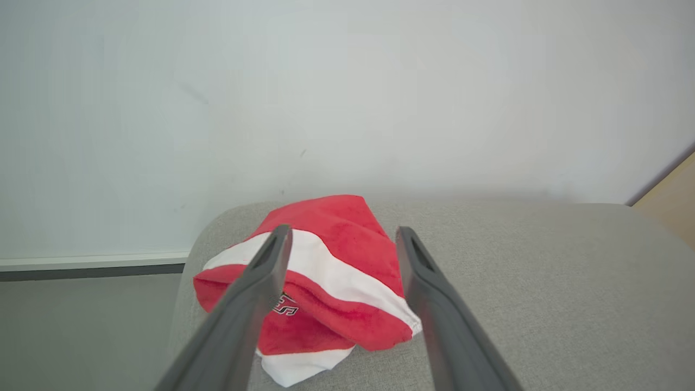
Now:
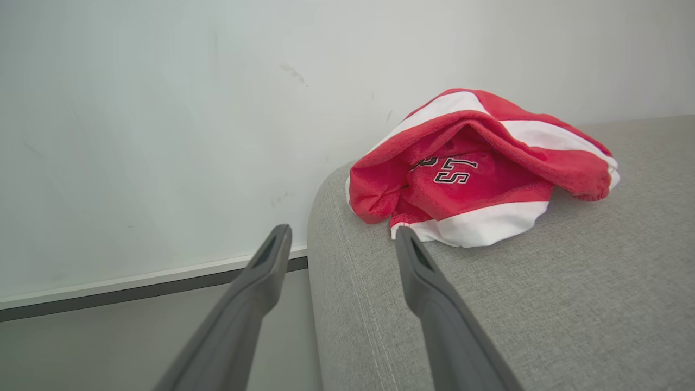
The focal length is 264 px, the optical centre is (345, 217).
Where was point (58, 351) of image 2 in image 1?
out of view
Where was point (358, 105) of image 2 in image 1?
[272, 136]
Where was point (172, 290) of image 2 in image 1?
[56, 275]
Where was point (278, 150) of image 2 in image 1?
[179, 164]
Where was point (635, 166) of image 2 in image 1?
[469, 290]
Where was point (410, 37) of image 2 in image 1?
[333, 84]
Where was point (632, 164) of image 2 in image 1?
[469, 285]
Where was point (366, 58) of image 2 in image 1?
[284, 95]
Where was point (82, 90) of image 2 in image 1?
out of view
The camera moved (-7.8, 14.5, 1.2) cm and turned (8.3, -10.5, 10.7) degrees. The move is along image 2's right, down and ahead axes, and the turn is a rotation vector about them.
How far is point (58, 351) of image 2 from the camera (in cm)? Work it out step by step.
In image 1: out of view, so can't triangulate
Depth: about 49.3 cm
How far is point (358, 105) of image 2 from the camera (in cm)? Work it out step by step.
In image 1: (272, 136)
Lens distortion: small
Without the rotation = (272, 136) rotated by (-8.3, 10.5, -10.7) degrees = (314, 188)
Disparity in y = 188 - 105 = 83 px
Pixels from centre = 188 - 217 = -29 px
Depth = (focal length * move down - pixels from centre * move ahead) / disparity = (264 * 14.5 - (-29) * 1.2) / 83 = (3828 - (-34.8)) / 83 = 3862.8 / 83 = 46.5 cm
